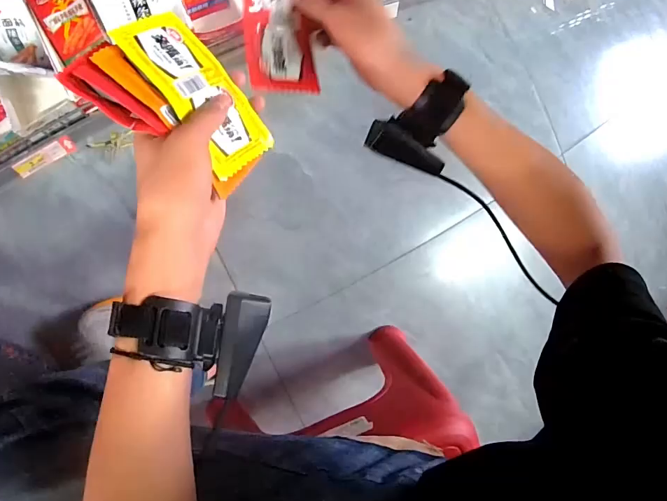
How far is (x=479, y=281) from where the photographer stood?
2.810ft

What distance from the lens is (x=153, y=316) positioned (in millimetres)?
228

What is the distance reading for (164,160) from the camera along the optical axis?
9.55 inches

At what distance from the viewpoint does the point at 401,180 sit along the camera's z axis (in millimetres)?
788

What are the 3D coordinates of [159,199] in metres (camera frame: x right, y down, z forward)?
(-0.103, -0.030, 0.238)

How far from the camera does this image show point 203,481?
11.47 inches

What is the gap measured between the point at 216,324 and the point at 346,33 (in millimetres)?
244

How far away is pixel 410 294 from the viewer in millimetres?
809

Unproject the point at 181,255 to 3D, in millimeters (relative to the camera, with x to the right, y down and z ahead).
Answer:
(-91, 3, 246)

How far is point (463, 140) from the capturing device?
0.36 m

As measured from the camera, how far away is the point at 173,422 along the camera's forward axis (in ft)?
0.74

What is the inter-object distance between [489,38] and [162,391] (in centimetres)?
93.7

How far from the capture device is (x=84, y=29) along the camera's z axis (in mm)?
421

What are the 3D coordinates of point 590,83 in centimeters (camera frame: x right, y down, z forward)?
(72.8, -41.5, 94.9)

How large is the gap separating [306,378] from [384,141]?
0.52 metres

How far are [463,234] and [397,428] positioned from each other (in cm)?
46.7
